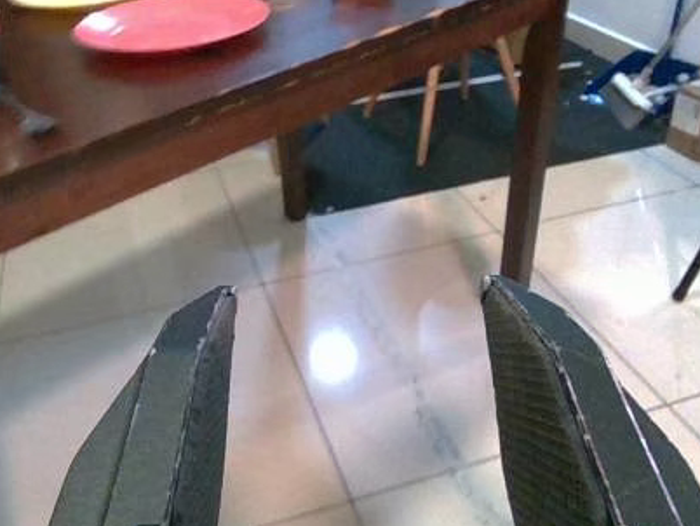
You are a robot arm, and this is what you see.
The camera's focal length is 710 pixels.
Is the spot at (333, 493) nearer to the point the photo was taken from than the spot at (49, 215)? No.
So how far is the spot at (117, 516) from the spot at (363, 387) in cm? ~119.6 cm.
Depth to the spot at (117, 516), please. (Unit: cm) ~6.8 cm.
